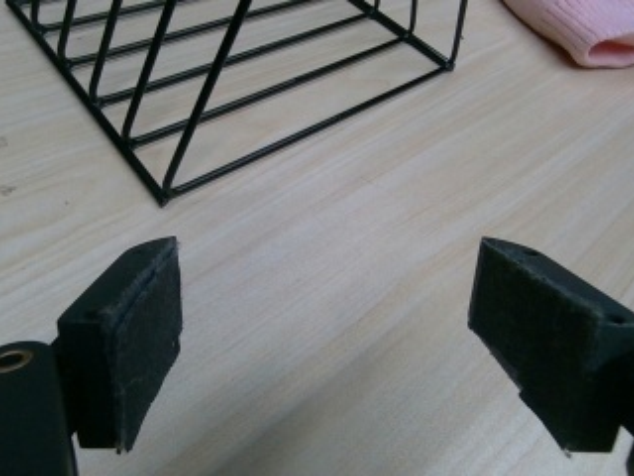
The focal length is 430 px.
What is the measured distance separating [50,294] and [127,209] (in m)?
0.042

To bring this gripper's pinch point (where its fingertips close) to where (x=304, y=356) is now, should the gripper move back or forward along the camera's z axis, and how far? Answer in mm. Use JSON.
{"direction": "forward", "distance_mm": 34}

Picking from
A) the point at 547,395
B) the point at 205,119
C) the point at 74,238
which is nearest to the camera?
the point at 547,395

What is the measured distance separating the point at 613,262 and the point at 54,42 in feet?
0.944

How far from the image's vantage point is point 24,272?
0.143 m

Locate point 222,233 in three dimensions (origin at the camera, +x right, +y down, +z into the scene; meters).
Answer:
(-0.037, -0.002, 0.168)

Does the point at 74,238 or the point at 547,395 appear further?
the point at 74,238

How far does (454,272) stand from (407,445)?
0.072 m

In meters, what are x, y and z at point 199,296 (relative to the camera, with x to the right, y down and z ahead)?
(-0.042, 0.021, 0.151)

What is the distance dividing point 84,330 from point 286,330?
9.5cm

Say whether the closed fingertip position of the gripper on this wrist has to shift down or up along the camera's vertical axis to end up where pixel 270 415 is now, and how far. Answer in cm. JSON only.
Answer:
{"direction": "down", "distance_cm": 4.8}

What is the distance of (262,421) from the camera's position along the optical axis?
133 mm

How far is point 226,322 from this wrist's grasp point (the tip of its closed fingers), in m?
0.053

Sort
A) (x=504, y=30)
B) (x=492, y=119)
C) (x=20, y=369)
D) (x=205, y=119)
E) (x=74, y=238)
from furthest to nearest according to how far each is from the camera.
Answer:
(x=504, y=30)
(x=492, y=119)
(x=205, y=119)
(x=74, y=238)
(x=20, y=369)

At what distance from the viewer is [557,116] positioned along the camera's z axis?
0.843ft

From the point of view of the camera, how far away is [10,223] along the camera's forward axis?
0.152m

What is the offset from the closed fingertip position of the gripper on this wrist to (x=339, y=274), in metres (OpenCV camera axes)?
(0.006, 0.007, 0.054)

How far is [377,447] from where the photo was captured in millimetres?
136

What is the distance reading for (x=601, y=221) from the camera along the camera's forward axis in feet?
0.702

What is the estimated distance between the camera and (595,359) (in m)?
0.069

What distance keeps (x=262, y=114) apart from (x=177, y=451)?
0.498 feet

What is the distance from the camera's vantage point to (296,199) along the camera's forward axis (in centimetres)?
18.5

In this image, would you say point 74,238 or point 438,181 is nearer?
point 74,238

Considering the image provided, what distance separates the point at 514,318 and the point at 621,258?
152 millimetres

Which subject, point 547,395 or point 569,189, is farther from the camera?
point 569,189

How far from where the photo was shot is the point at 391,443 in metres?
0.137

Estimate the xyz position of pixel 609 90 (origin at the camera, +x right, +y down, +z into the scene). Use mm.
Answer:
(186, -94, 285)
